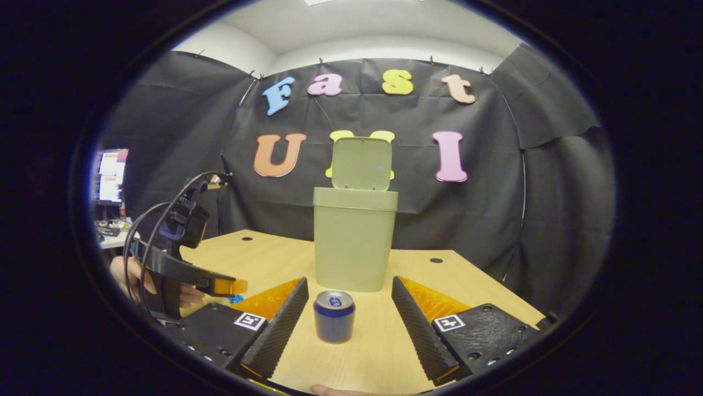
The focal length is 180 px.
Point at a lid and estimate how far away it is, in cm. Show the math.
Pixel: (360, 153)
Opposite edges: (332, 162), (390, 164)
Apparent span = √((390 - 332)² + (164 - 162)²) = 58 px
Physical span ≈ 18.8 cm
Depth = focal length × physical span / apparent span = 180 × 18.8 / 58 = 58.3 cm
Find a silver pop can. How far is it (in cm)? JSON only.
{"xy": [333, 306], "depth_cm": 19.3}
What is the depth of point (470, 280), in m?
0.424
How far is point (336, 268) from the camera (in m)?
0.403
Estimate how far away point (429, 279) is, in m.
0.467
